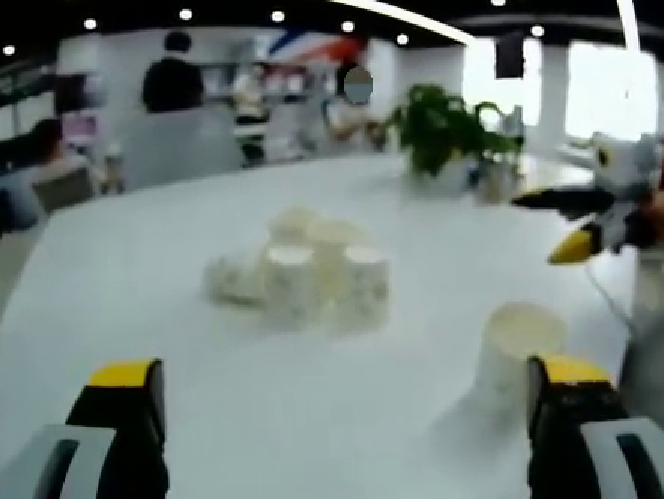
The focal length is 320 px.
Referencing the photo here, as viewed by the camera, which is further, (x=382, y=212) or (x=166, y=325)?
(x=382, y=212)

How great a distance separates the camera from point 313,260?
1.115 ft

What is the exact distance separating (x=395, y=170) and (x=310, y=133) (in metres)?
1.754

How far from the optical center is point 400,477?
192 millimetres

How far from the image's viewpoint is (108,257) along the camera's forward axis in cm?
49.6

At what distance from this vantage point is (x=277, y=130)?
8.632 feet

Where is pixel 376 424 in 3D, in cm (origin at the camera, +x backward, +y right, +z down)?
(-24.0, 3.6, 14.8)

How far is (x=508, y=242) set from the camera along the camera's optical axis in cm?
55.9

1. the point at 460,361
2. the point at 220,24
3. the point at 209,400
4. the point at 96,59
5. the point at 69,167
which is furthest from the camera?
the point at 220,24

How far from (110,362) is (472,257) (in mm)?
547

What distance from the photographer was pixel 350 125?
5.627 feet

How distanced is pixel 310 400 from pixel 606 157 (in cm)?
39.3

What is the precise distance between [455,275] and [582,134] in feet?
15.825

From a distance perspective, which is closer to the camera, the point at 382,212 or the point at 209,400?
the point at 209,400

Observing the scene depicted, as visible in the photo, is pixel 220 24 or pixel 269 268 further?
pixel 220 24

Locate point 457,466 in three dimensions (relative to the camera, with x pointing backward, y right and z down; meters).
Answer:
(-0.193, 0.095, 0.171)

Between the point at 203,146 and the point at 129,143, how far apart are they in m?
0.286

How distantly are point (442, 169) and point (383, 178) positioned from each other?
0.237 metres

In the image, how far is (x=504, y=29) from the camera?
366.9 centimetres

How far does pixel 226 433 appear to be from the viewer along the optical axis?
0.226m

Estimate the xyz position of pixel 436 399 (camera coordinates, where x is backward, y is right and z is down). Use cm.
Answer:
(-26.0, 9.4, 13.8)

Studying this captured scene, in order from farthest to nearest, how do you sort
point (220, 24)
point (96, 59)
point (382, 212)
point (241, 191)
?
point (220, 24), point (96, 59), point (241, 191), point (382, 212)

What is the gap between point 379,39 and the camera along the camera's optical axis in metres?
4.908
